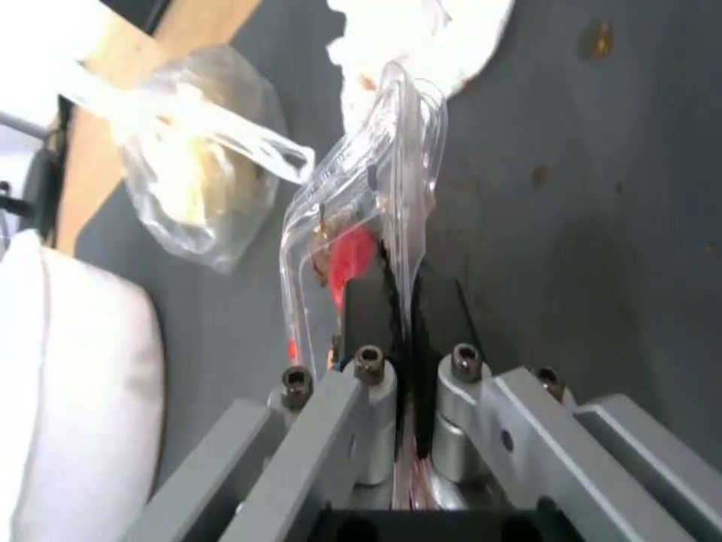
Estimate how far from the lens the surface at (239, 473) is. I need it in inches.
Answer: It's roughly 2.8 in from the lens.
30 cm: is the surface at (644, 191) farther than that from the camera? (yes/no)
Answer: no
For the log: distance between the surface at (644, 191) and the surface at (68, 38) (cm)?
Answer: roughly 84.4 cm
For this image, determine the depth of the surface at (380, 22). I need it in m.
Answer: 0.182 m or so.
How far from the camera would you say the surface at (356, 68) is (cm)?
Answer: It's 19.8 cm away.
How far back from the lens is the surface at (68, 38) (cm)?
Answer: It's roughly 63.2 cm from the lens.
